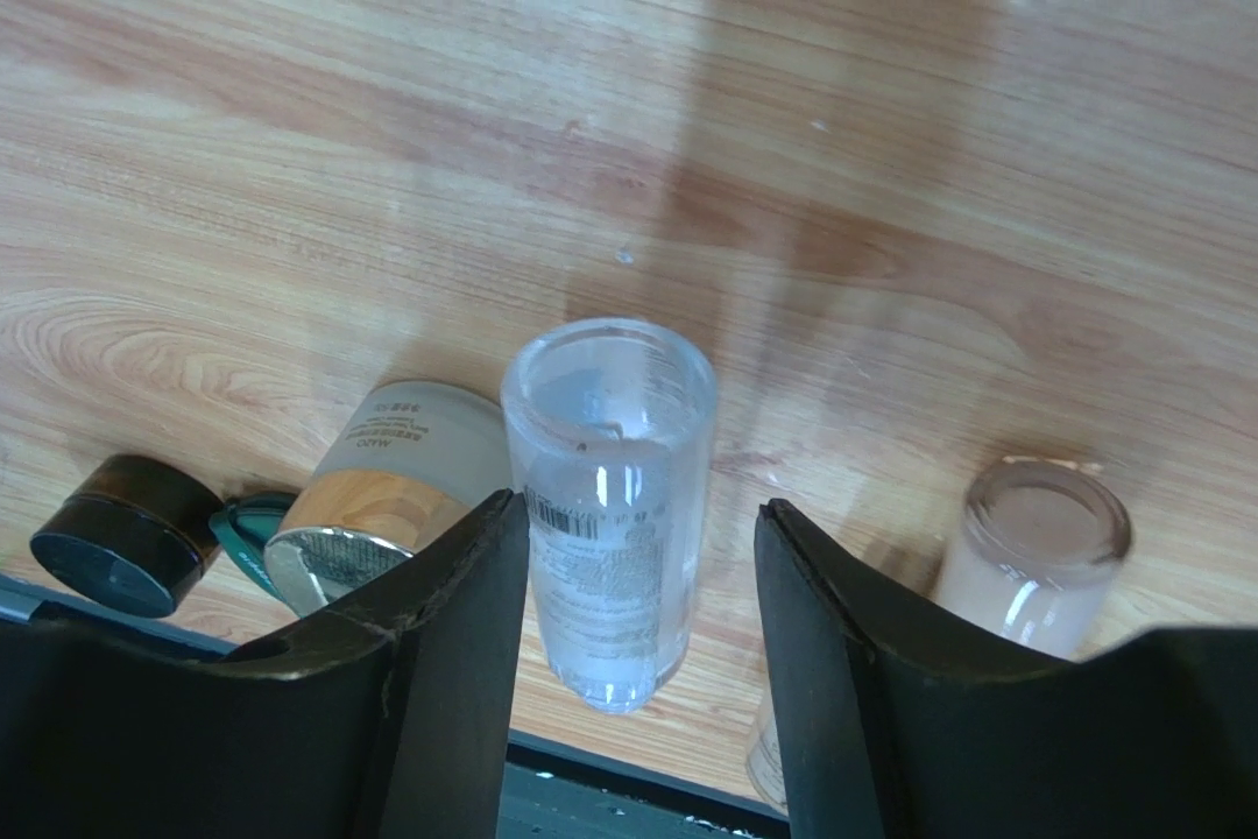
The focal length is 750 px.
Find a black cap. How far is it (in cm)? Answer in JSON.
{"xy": [125, 545], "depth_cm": 21.8}
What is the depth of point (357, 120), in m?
0.14
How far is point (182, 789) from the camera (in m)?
0.04
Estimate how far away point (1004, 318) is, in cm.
13.8
